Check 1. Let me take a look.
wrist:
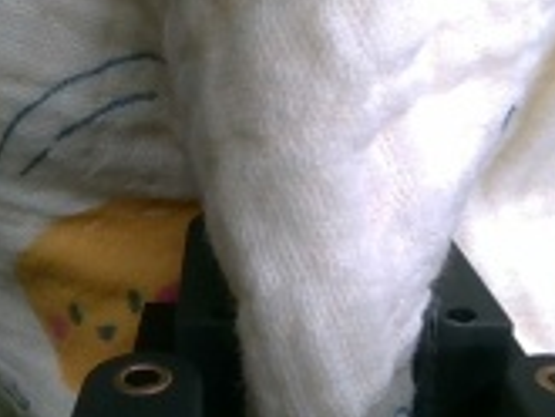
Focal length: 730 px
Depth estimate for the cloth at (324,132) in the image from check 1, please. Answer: 7.1 centimetres
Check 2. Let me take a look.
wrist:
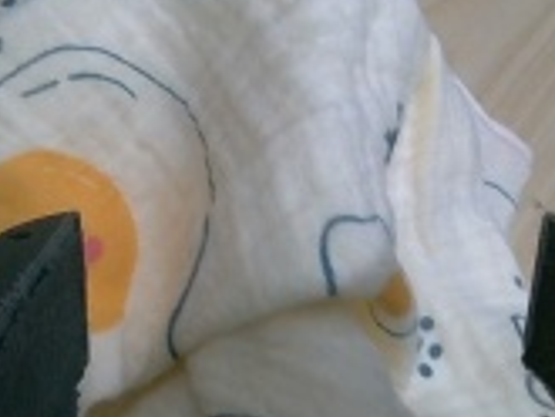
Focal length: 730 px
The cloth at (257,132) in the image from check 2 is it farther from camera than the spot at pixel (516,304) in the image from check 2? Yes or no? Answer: no
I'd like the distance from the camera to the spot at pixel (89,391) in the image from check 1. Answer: 7.0 centimetres
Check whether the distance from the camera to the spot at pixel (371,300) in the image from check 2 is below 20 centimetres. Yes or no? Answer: yes
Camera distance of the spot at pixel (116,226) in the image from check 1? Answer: 9.7 centimetres
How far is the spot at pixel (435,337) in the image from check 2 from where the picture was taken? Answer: 16.1 centimetres
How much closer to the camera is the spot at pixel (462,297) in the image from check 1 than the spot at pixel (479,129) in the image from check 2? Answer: 11.5 centimetres
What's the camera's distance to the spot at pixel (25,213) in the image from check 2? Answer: 11.9 centimetres
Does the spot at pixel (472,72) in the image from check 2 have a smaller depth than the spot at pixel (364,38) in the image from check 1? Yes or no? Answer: no
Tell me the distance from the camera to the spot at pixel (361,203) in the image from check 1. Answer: 7.3 centimetres
